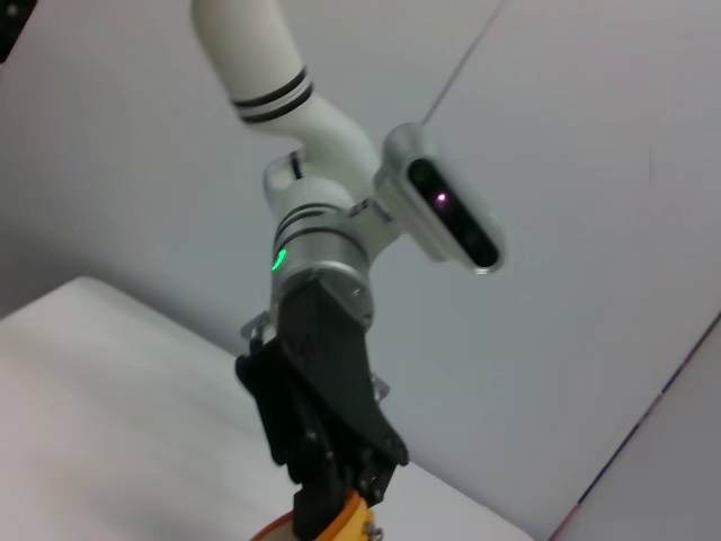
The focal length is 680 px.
point (190,216) depth (from camera) (centimeters):
76
camera depth of point (207,295) (centimeters):
78
distance to point (220,98) minus distance to point (231,463) (centimeters):
19
point (433,326) z-depth (centimeters):
80
